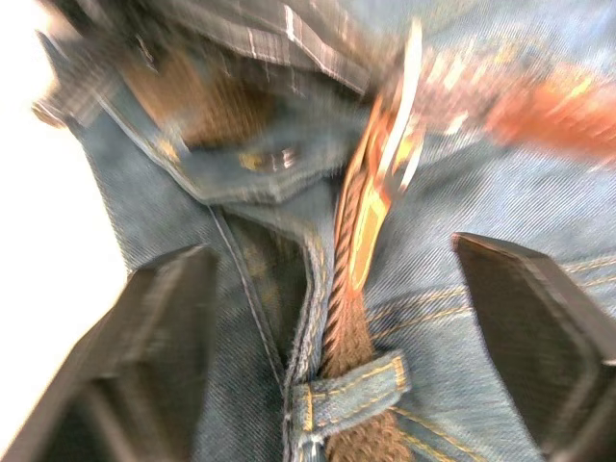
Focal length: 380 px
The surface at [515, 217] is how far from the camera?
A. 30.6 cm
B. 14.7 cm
B. 14.7 cm
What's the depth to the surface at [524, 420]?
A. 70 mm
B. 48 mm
A. 70 mm
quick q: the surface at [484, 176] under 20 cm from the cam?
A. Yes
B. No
A. Yes
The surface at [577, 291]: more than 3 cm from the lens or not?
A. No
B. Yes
B. Yes
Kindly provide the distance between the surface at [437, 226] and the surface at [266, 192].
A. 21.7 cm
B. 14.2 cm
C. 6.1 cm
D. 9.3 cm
C. 6.1 cm
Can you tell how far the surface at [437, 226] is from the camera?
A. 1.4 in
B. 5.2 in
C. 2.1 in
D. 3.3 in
B. 5.2 in
